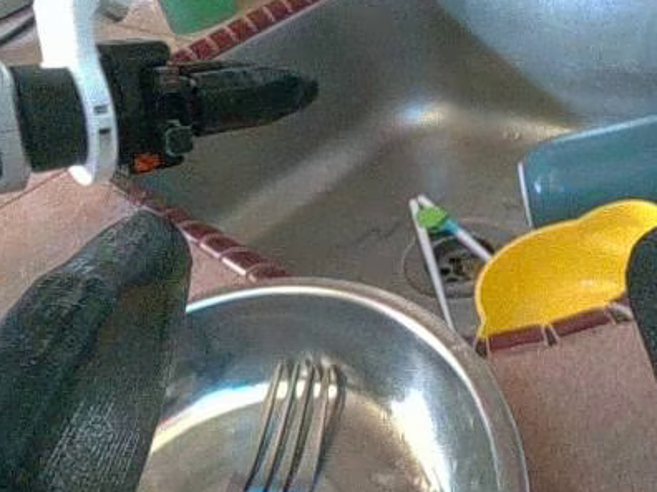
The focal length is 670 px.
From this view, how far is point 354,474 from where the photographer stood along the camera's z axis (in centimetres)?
18.4

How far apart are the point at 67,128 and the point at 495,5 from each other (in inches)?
13.91

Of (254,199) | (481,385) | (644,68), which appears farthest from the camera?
(254,199)

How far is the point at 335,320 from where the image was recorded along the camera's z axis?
0.197 metres

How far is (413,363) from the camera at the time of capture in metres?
0.179

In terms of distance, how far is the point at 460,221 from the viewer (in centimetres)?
52.2

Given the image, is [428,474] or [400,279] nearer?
[428,474]

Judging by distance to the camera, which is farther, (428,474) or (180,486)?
(180,486)

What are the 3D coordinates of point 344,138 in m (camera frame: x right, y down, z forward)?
(0.016, -0.100, 0.613)

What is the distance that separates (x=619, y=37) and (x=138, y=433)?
45.1cm

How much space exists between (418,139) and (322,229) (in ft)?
0.430

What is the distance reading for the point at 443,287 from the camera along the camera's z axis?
473 mm

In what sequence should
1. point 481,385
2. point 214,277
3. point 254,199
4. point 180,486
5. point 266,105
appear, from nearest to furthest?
point 481,385 → point 180,486 → point 214,277 → point 266,105 → point 254,199

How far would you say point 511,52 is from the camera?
1.714 feet

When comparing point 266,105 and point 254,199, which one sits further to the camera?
point 254,199

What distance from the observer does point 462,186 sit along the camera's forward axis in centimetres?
55.2

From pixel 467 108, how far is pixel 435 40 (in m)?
0.066

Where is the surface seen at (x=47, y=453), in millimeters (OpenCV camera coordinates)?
(-25, 19, 63)

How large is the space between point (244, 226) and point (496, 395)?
0.421 meters

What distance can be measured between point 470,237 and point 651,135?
5.90 inches

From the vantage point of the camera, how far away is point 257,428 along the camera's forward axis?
204 mm

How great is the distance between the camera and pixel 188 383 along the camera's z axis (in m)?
0.211

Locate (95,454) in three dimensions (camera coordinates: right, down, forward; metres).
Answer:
(-0.024, 0.022, 0.072)
